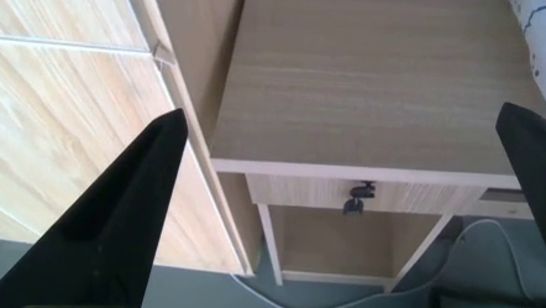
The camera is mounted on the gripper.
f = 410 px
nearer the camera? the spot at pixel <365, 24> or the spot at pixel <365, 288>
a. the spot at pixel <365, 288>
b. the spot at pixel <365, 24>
b

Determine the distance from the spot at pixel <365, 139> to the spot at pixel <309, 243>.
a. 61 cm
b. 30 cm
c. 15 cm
a

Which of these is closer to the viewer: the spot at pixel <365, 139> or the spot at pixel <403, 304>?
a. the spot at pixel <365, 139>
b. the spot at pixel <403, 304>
a

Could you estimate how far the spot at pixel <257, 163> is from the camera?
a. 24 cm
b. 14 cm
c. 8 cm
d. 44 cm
d

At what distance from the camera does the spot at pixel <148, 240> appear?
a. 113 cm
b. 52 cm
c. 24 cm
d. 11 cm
d

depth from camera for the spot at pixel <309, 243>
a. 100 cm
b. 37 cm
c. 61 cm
a

